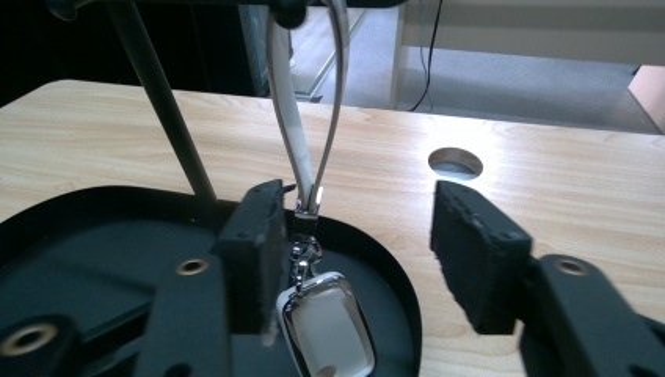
(1) How far is the spot at column 534, row 62 from where the picture was taken?
Solution: 6.6 feet
(2) Could you figure out which of the spot at column 494, row 115 and the spot at column 493, row 140 is farther away?
Solution: the spot at column 494, row 115
(3) Depth reading at the spot at column 132, row 172?
Solution: 1.1 feet
(4) Of the spot at column 294, row 52 and the spot at column 236, row 57, which one is farther from the camera?
Solution: the spot at column 294, row 52
